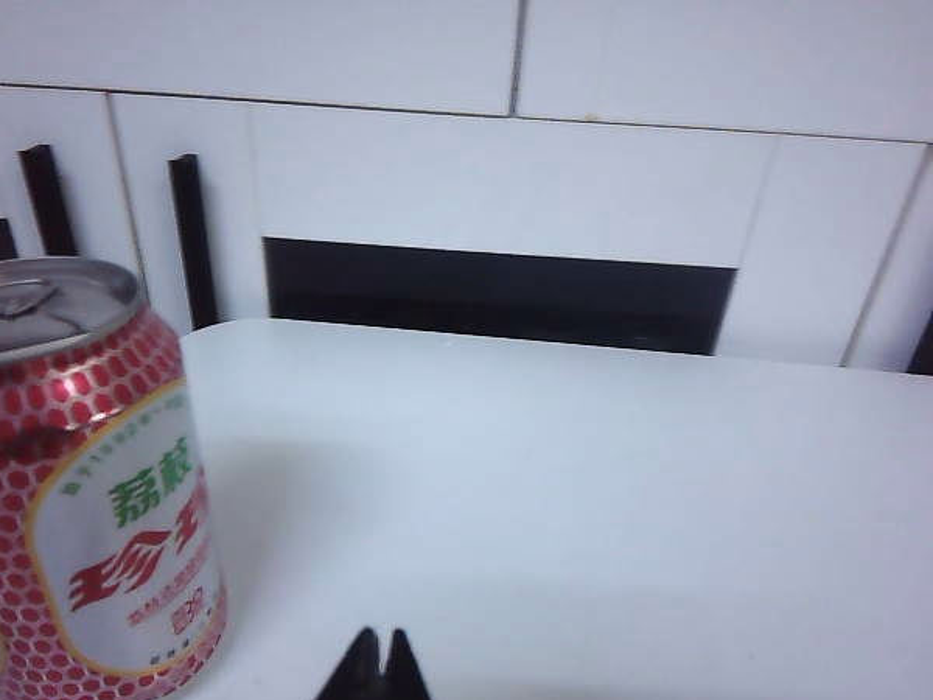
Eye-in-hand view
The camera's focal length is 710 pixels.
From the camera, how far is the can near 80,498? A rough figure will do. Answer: ~6 inches
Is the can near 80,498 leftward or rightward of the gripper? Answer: Left
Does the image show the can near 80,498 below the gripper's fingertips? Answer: No
